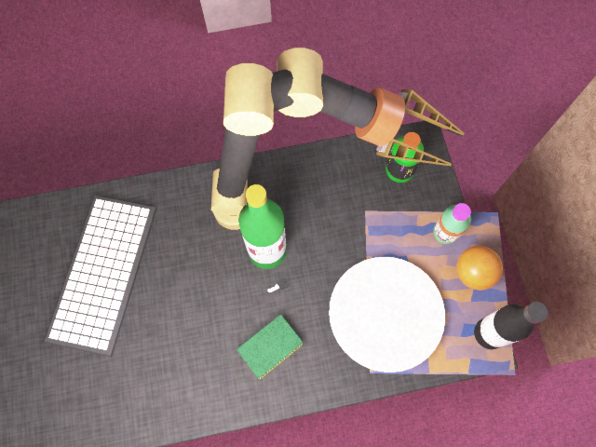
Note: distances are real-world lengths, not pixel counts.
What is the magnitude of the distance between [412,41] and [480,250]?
4.049 feet

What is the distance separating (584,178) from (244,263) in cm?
82.1

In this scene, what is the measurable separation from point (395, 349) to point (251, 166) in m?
0.467

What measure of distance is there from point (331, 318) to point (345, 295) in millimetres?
53

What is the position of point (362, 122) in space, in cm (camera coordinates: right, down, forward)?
(9.3, -14.5, 82.6)

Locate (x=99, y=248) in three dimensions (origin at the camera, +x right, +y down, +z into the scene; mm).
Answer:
(-390, 48, 1126)

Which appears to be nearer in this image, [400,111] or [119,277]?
[400,111]

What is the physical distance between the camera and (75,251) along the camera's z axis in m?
1.124

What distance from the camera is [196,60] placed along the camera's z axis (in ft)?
6.726

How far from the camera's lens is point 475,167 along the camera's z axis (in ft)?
6.264

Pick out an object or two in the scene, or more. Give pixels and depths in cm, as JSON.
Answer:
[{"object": "sponge", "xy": [270, 346], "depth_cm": 104.9}]

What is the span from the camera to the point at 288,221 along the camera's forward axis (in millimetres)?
1156

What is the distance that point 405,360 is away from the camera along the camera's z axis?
1053 millimetres

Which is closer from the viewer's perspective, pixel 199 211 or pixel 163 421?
pixel 163 421

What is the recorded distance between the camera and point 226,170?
93.1 centimetres

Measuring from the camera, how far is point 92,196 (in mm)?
1176

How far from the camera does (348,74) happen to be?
202.6 centimetres

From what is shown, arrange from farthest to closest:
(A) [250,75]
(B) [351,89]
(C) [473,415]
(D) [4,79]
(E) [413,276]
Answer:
(D) [4,79], (C) [473,415], (E) [413,276], (B) [351,89], (A) [250,75]
